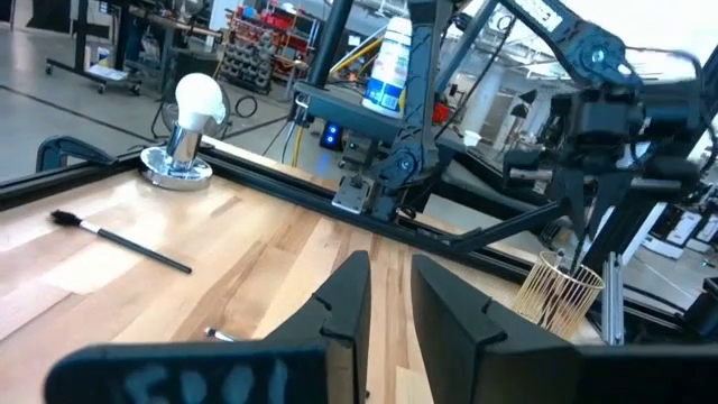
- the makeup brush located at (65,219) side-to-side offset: left: 307 mm
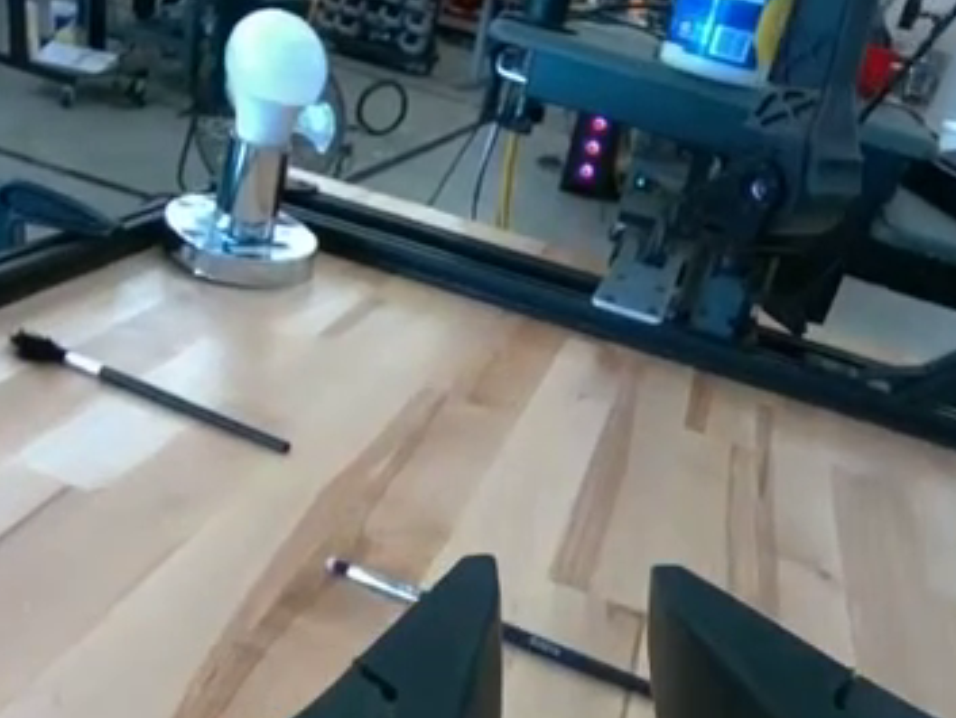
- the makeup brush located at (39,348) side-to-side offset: left: 236 mm
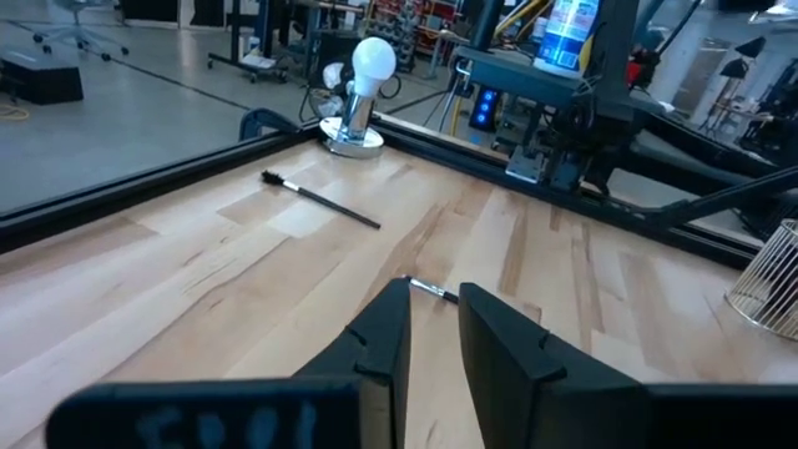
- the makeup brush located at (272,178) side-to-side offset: left: 156 mm
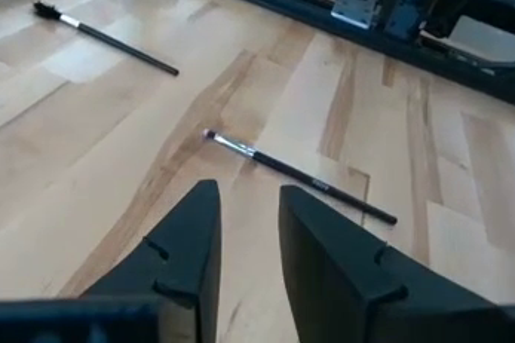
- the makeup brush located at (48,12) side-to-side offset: left: 159 mm
